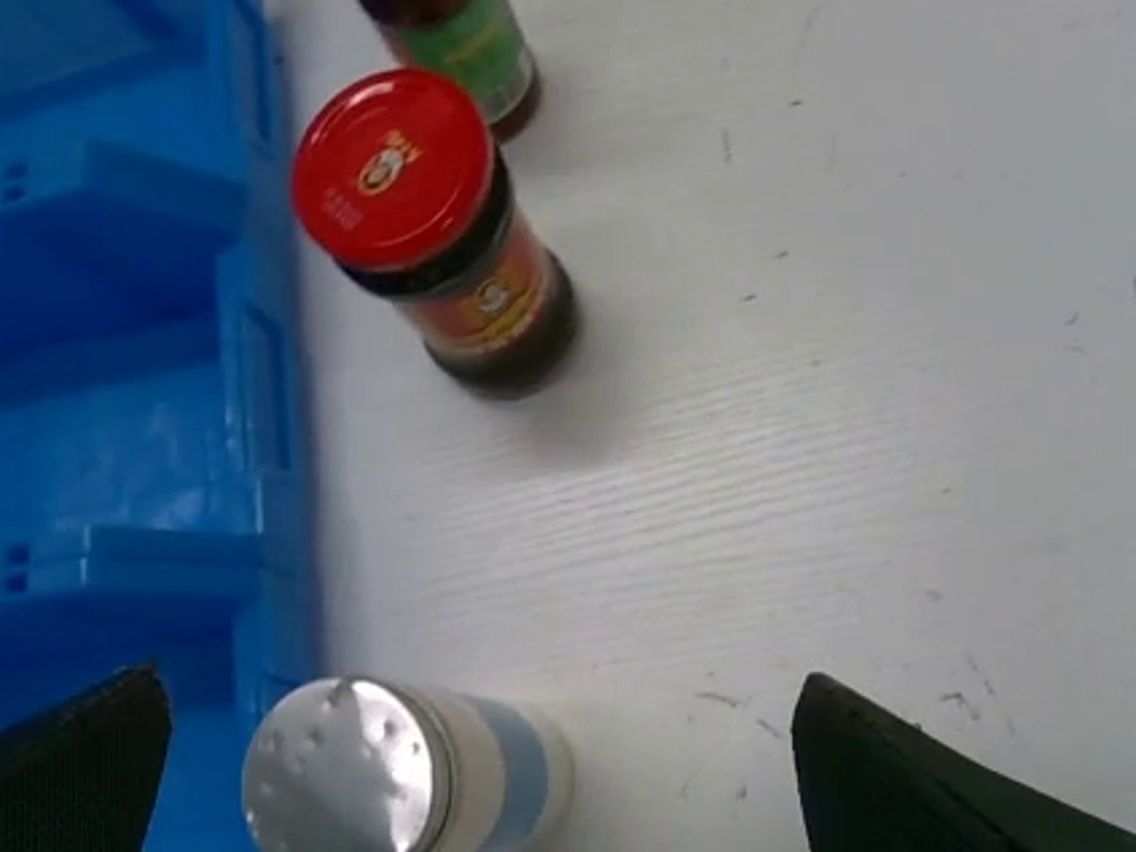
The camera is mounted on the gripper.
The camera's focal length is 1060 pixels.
the red-lid jar at (404, 194) aperture needed - 5.6 cm
lens-to-silver can distance - 28.0 cm
the red-lid jar at (404, 194) depth estimate - 32.2 cm
line length the silver can at (374, 783) to the red-lid jar at (404, 194) - 17.7 cm
